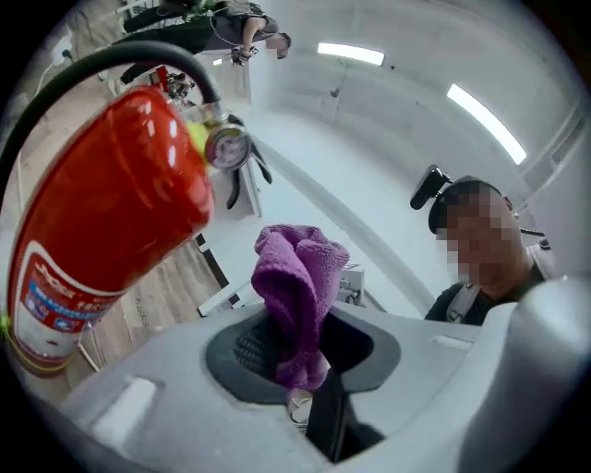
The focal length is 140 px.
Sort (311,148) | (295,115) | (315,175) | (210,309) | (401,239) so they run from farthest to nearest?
(295,115) > (311,148) > (315,175) > (401,239) > (210,309)

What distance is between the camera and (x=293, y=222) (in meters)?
1.402

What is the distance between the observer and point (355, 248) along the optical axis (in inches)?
51.94

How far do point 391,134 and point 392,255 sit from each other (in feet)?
6.244

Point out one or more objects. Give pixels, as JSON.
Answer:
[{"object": "cloth", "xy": [296, 286]}, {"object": "extinguisher", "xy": [101, 203]}]

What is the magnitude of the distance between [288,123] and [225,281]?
2.758 metres

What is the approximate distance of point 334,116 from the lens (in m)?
2.159

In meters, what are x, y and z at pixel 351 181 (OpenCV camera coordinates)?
(0.651, -0.643, 1.607)

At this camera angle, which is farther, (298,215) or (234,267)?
(298,215)

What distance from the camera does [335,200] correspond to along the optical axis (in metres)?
1.438

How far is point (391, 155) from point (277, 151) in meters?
1.835

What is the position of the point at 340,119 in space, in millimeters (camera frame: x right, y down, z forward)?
(777, -2121, 2124)

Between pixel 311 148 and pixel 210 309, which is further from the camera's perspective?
pixel 311 148

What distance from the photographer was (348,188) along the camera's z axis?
1542 millimetres

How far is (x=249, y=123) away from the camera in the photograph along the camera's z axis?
2.156 meters

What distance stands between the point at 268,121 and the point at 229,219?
7.154 feet

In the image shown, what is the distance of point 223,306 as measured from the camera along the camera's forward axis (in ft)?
2.710

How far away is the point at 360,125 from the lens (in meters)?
1.940
